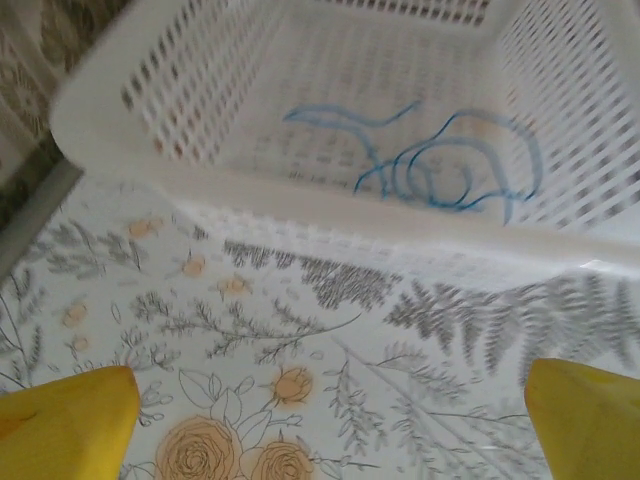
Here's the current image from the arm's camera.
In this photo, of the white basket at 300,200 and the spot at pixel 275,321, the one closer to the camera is the white basket at 300,200.
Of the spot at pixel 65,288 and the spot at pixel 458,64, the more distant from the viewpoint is the spot at pixel 458,64.
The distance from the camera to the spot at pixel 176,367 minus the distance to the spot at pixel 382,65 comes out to -14.3 cm.
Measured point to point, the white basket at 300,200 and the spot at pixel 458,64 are 29.6 cm apart.
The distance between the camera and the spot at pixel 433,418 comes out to 19.9 cm.
